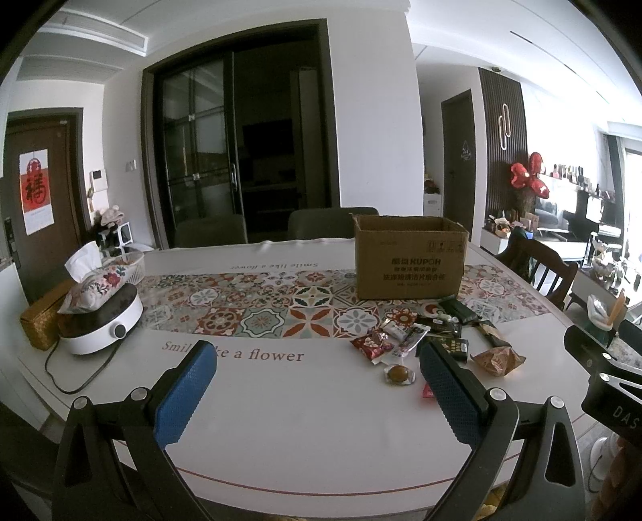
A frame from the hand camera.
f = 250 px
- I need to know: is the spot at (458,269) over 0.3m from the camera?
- yes
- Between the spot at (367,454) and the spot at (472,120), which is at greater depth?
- the spot at (472,120)
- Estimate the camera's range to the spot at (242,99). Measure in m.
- 1.45m
